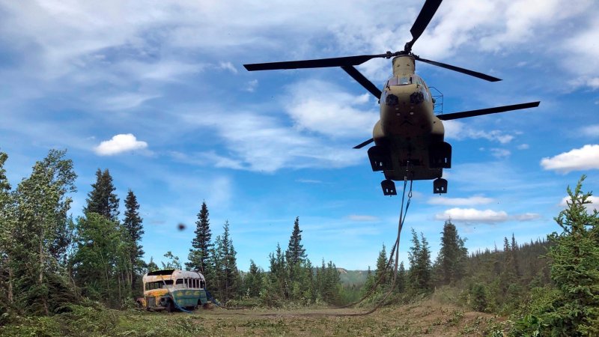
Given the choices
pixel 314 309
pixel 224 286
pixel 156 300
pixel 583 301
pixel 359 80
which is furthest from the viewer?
pixel 224 286

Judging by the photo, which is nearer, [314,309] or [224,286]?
[314,309]

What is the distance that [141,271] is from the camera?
55.7 metres

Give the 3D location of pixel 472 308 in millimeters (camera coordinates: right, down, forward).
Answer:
(9583, 7720, 22031)

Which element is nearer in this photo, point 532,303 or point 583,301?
point 583,301

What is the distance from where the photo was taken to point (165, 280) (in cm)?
2908

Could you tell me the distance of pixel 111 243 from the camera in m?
44.1

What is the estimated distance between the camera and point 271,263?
62.7m

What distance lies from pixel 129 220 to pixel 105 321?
43244mm

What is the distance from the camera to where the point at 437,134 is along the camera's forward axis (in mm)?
13273

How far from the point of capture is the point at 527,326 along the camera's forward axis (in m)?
10.1

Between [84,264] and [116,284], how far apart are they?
447 cm

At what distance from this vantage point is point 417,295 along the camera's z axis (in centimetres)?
4241

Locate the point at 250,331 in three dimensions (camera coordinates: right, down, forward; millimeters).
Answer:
(-2198, 7299, 17859)

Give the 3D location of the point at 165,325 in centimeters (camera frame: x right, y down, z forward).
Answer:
(-526, 618, 1570)

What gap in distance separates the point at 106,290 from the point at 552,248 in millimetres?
45091

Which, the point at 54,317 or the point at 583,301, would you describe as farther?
the point at 54,317

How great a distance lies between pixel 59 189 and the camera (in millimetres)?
37125

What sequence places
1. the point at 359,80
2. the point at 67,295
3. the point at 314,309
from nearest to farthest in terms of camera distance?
the point at 359,80 < the point at 67,295 < the point at 314,309

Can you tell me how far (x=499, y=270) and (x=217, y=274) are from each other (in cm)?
5504

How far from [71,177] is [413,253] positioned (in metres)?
42.1

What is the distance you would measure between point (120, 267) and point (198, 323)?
101ft

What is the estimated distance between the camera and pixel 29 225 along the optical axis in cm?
3142
